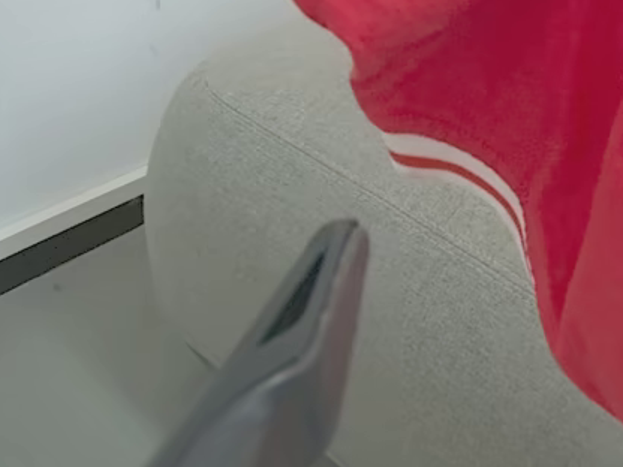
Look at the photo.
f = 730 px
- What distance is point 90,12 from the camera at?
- I'd estimate 72.9 cm.
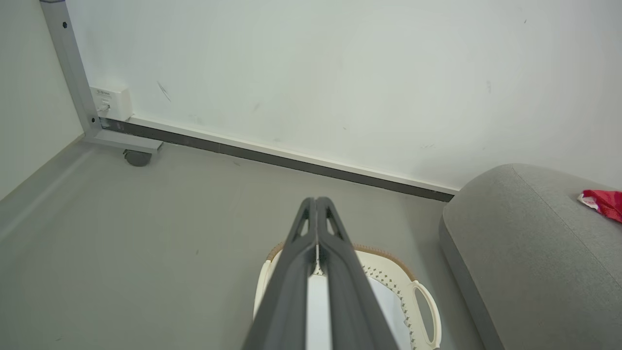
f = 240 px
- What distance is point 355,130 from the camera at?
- I'd estimate 75.9 cm.
